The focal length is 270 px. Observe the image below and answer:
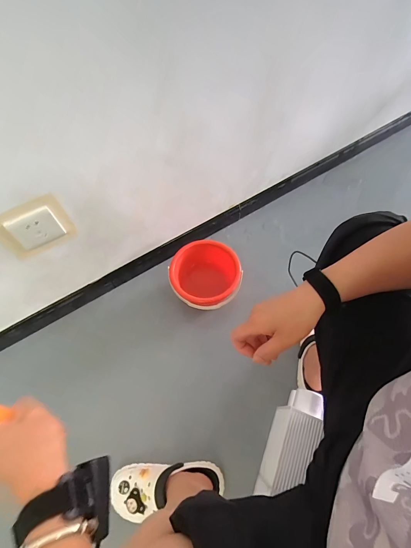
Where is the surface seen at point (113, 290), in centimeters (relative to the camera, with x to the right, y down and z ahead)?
(-29.0, 5.1, 85.9)

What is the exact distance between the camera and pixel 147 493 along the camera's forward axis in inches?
22.52

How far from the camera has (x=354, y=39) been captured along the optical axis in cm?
49.8

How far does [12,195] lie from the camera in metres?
0.515

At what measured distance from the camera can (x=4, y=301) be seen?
2.259 ft

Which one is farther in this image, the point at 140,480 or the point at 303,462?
the point at 140,480

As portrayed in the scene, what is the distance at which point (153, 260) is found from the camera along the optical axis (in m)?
0.876

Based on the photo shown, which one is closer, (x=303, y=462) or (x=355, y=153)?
(x=303, y=462)

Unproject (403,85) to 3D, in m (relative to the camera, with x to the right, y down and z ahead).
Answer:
(0.629, -0.598, 0.868)

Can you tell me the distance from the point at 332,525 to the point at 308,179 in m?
0.989

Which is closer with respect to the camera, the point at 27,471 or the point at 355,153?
the point at 27,471

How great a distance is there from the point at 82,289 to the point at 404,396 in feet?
2.510

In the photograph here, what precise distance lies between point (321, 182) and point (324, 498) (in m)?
0.972

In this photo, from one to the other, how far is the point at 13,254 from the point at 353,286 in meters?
0.648

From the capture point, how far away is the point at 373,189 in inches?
43.61

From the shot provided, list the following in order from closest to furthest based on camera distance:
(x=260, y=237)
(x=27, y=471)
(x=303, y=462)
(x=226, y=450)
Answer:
(x=27, y=471)
(x=303, y=462)
(x=226, y=450)
(x=260, y=237)

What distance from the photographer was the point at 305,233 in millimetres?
1085

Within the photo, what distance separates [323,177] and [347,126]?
0.602ft

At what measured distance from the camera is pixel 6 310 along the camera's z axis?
710 millimetres

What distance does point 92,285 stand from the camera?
2.654ft

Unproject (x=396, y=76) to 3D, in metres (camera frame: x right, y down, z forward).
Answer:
(0.552, -0.571, 0.789)

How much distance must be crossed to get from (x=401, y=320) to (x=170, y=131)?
566 mm

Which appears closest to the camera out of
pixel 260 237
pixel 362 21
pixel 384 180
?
pixel 362 21
